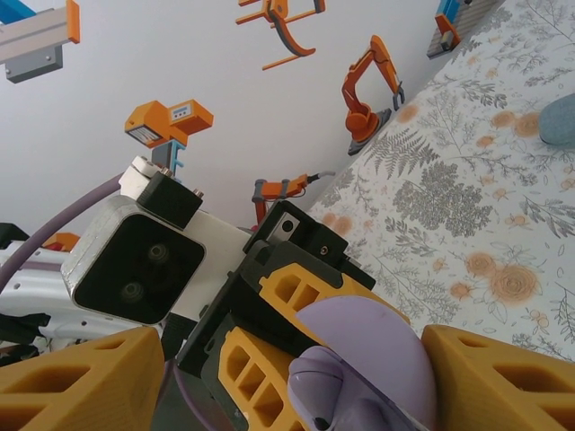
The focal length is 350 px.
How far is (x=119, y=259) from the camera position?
0.132 m

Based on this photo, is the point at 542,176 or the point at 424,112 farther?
the point at 424,112

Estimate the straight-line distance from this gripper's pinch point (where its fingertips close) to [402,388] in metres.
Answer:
0.030

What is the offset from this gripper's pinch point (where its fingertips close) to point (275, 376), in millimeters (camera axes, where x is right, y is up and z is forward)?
(-5, -21, 27)

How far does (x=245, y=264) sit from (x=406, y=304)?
35.5 cm

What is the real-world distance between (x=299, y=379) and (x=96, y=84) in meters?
0.609

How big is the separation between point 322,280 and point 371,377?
2.11 inches

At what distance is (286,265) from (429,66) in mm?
725

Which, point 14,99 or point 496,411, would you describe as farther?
point 14,99

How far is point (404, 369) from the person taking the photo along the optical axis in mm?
80

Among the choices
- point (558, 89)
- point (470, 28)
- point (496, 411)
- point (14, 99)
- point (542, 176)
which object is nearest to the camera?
point (496, 411)

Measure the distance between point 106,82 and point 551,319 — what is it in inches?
26.10

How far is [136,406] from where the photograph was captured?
8.0cm

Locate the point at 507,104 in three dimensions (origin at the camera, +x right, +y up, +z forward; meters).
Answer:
(0.314, 0.158, 0.503)

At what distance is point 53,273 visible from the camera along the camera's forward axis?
324 mm

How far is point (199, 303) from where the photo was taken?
180 millimetres

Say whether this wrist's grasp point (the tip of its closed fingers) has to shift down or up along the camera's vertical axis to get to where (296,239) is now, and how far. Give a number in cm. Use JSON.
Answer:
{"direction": "up", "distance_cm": 2.1}

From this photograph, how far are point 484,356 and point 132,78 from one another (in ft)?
2.043

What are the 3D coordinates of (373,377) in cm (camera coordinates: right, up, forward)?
(1.9, -3.6, 7.8)

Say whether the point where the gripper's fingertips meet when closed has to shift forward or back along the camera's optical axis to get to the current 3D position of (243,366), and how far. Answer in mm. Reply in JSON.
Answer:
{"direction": "forward", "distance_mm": 45}

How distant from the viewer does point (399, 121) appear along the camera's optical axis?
0.649 metres

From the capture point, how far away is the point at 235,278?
0.164 metres

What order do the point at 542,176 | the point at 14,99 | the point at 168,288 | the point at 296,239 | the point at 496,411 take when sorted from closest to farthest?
the point at 496,411, the point at 168,288, the point at 296,239, the point at 542,176, the point at 14,99

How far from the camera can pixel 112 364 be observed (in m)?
0.071

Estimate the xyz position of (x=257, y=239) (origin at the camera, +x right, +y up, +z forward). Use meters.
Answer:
(-0.016, -0.013, 0.181)

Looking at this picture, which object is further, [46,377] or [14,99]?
[14,99]

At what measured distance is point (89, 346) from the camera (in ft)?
0.258
